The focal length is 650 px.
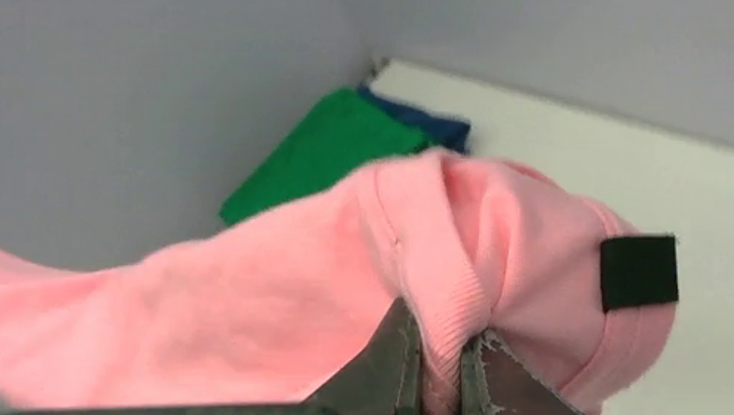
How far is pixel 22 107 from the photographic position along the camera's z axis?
0.727 meters

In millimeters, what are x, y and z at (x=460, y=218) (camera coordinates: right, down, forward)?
(20, 2, 132)

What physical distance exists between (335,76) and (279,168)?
21.2cm

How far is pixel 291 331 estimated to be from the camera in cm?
16.4

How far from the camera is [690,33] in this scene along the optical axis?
0.543m

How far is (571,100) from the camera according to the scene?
0.739 meters

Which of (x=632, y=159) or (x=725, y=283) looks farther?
(x=632, y=159)

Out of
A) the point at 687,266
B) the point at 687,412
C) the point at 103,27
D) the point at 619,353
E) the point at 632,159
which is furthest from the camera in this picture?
the point at 103,27

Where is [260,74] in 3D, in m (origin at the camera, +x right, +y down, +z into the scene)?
(-0.141, -0.180, 0.899)

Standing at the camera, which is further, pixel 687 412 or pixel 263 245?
pixel 687 412

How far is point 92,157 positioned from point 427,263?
744mm

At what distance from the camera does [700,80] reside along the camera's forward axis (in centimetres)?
57.5

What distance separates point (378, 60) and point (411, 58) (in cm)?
8.8

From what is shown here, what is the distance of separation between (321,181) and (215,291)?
629 millimetres

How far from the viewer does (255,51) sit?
2.900 feet

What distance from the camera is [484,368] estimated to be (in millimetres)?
95

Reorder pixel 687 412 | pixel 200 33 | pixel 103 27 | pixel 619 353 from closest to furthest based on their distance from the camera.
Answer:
pixel 619 353 < pixel 687 412 < pixel 103 27 < pixel 200 33

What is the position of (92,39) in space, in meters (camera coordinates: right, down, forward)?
(-0.299, -0.186, 0.750)

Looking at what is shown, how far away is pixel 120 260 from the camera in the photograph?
84.8 centimetres

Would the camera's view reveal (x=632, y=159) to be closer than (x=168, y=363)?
No

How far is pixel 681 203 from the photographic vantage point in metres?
0.610

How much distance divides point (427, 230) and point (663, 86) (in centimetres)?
57.9

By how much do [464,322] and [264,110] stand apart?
0.835 meters
